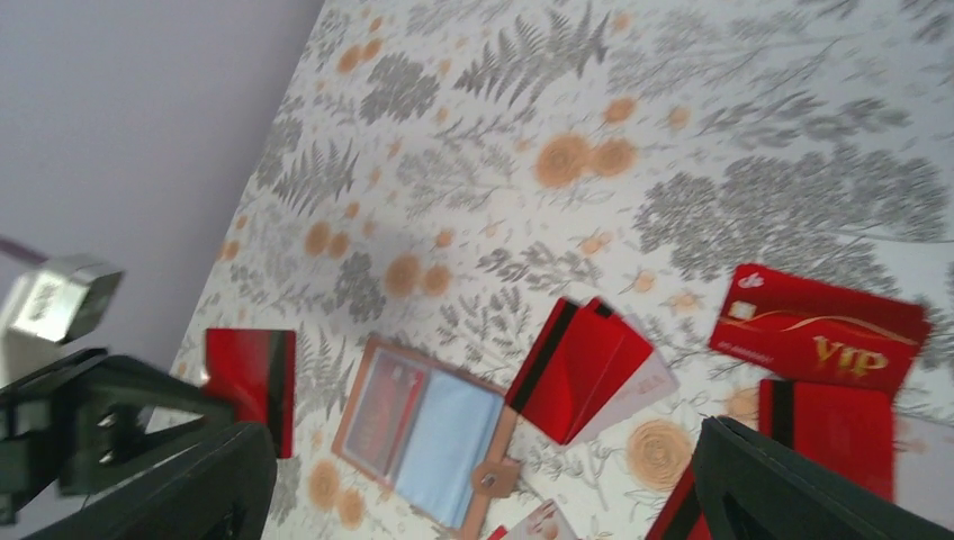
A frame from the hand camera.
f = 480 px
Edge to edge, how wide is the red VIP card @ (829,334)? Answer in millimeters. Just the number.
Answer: 52
